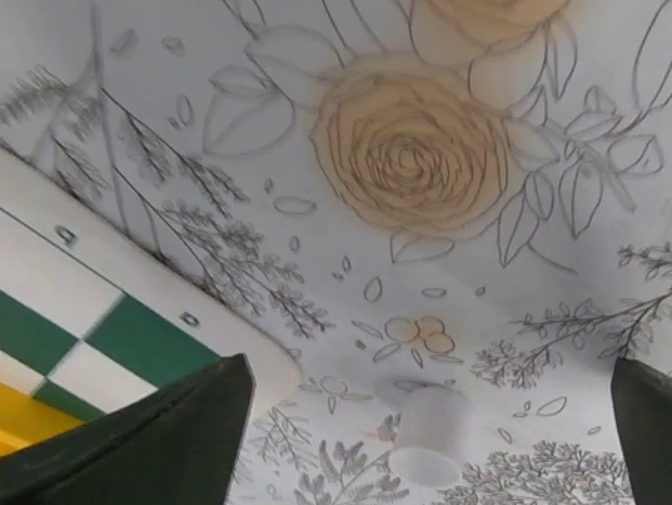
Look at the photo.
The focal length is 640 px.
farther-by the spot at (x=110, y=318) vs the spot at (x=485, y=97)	86 millimetres
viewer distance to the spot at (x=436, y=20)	105 millimetres
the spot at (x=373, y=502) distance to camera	231 millimetres
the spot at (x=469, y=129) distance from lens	116 millimetres
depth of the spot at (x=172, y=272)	172 millimetres
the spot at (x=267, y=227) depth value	151 millimetres
